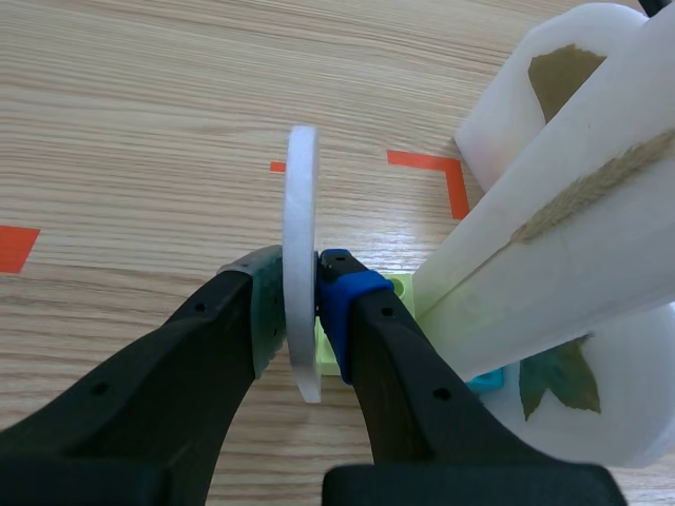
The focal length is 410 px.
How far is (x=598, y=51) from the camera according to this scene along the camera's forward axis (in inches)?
5.88

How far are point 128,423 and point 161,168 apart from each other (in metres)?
0.155

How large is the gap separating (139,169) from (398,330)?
0.514 feet

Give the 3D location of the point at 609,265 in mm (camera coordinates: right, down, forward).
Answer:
(52, 3, 80)

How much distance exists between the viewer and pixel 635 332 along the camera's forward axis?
105 millimetres

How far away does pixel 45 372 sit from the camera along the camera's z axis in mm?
140

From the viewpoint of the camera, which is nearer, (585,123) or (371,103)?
(585,123)

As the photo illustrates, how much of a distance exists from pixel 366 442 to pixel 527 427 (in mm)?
58

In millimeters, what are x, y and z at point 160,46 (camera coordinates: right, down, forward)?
(-100, -112, 223)

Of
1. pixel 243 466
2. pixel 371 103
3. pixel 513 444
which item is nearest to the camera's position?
pixel 513 444

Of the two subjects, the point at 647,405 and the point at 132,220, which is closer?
the point at 647,405

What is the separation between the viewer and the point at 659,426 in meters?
0.105

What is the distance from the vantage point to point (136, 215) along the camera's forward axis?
17.4cm

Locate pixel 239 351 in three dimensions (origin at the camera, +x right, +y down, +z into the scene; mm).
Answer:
(-24, 23, 94)

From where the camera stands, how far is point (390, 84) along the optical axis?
0.254m

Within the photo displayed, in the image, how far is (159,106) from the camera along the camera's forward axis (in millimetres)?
204

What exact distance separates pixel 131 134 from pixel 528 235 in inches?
7.07

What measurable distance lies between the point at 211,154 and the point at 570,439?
0.185m

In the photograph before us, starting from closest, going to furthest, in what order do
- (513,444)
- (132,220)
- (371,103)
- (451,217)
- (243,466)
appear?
(513,444) → (243,466) → (132,220) → (451,217) → (371,103)

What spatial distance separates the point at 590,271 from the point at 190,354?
8.0 cm

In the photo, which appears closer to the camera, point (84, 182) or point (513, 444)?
point (513, 444)

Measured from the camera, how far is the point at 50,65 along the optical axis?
200 millimetres

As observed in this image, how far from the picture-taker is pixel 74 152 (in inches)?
7.13
